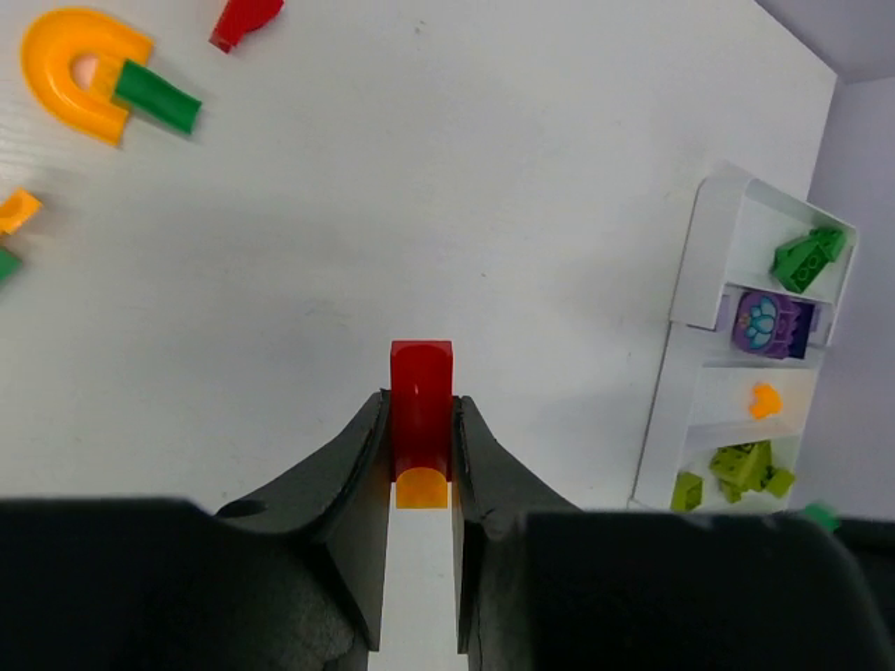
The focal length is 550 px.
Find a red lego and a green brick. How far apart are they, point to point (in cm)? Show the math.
Red lego: pixel (421, 375), depth ~ 13.3 cm
Green brick: pixel (158, 95), depth ~ 22.4 cm
Difference across the image ~ 15.7 cm
Depth difference = 22.4 - 13.3 = 9.1 cm
Distance = sqrt(difference across the image**2 + depth difference**2) = sqrt(15.7**2 + 9.1**2) = 18.1 cm
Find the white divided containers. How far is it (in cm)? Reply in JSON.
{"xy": [695, 280], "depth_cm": 48.3}
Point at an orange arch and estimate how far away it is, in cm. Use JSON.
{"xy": [77, 71], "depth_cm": 22.0}
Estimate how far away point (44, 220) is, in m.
0.228
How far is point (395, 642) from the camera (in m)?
0.392
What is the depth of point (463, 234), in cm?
35.2
